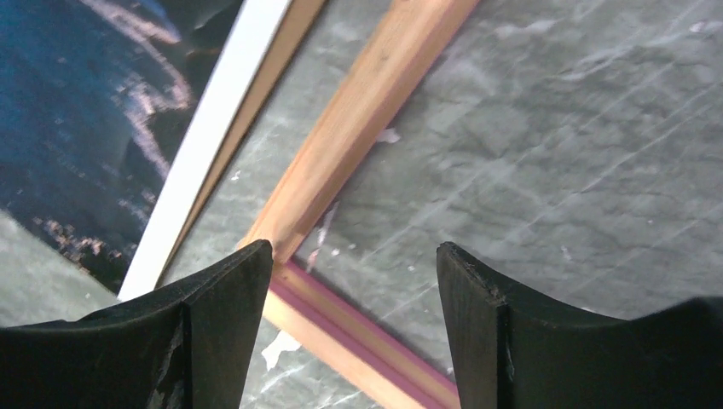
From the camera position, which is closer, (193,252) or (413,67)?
(413,67)

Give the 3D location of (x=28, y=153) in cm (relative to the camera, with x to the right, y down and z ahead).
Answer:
(-18.3, -2.6, 19.7)

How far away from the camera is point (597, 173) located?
0.136 m

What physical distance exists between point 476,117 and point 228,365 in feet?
0.389

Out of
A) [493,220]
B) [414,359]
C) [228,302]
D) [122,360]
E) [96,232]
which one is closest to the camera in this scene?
[122,360]

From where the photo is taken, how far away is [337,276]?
179 millimetres

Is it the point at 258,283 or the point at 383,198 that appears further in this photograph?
the point at 383,198

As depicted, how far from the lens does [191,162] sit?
0.570 feet

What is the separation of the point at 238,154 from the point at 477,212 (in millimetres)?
109

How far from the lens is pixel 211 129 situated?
165mm

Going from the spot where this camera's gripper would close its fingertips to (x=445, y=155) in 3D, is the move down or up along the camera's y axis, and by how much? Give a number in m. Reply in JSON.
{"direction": "up", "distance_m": 0.038}

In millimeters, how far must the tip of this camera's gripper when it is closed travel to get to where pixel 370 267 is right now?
27

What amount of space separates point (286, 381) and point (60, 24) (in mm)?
210

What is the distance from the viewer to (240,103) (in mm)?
158

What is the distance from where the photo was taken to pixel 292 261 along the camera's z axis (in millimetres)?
182

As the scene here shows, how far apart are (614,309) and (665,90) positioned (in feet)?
0.285

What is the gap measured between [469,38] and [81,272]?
252 millimetres

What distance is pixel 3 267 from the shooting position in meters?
0.240

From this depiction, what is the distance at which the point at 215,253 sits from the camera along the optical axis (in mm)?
193

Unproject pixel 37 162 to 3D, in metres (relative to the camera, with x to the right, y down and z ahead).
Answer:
(-0.179, -0.022, 0.198)

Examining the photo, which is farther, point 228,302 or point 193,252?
point 193,252

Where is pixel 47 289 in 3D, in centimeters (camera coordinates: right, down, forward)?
(-20.8, 5.6, 23.7)

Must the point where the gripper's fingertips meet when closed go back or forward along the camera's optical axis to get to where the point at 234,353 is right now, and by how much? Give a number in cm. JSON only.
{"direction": "back", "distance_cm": 3.9}

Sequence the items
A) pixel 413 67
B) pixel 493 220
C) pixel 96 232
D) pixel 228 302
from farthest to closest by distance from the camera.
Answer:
1. pixel 96 232
2. pixel 493 220
3. pixel 413 67
4. pixel 228 302

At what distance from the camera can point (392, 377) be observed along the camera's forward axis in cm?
17.0

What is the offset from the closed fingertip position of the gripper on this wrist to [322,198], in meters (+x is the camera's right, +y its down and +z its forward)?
(-0.014, -0.020, 0.008)

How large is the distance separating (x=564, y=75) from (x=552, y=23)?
0.018 m
